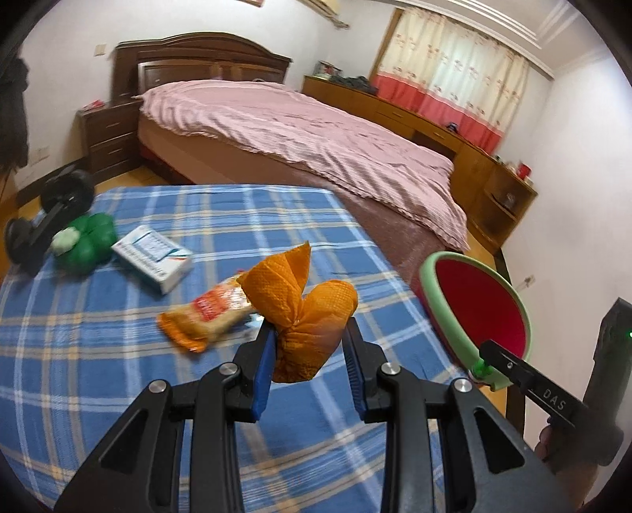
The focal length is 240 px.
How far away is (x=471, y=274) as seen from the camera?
15.42 inches

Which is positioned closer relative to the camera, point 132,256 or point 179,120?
point 132,256

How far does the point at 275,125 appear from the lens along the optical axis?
94.4cm

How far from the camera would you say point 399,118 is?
97.58 inches

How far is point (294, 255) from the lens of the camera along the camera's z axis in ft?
0.397

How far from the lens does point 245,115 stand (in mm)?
993

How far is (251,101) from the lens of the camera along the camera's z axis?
1.402 m

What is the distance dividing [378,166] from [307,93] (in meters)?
2.879

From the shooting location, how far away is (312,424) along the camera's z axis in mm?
159

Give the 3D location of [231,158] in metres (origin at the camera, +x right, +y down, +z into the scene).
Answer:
(-0.333, -0.421, 0.892)

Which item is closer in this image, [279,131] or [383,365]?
[383,365]

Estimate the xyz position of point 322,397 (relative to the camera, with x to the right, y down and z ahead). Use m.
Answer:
(0.008, 0.113, 0.178)

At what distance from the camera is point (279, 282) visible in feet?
0.354

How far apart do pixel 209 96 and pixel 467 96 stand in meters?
2.953

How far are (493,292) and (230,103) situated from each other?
1636 millimetres

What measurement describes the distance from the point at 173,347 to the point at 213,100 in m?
1.591

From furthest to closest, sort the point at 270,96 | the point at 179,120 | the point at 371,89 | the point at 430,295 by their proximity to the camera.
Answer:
the point at 371,89
the point at 270,96
the point at 179,120
the point at 430,295

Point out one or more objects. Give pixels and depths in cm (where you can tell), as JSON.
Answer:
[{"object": "snack packet", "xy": [205, 312], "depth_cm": 18.4}, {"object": "plaid cloth", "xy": [119, 355], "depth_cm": 14.4}, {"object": "green toy", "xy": [89, 241]}, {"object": "orange wad", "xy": [306, 316], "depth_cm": 10.8}, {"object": "white box", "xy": [152, 259], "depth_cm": 20.4}]
